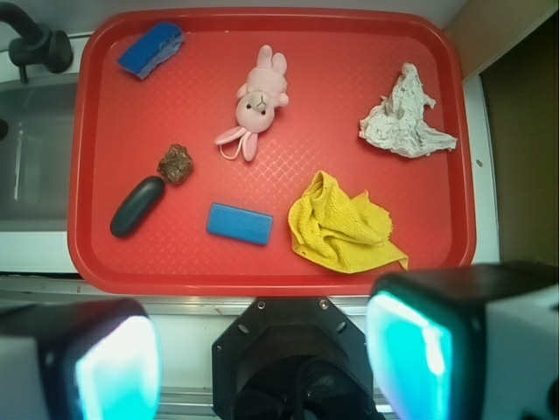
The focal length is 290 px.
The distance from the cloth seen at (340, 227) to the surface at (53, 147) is thirty-one centimetres.
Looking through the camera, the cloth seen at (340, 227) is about twenty-five centimetres away.
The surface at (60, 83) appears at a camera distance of thirty centimetres.
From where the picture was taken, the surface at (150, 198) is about twenty-seven centimetres away.
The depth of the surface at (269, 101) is twenty-seven centimetres.
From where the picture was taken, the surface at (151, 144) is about twenty-nine centimetres away.
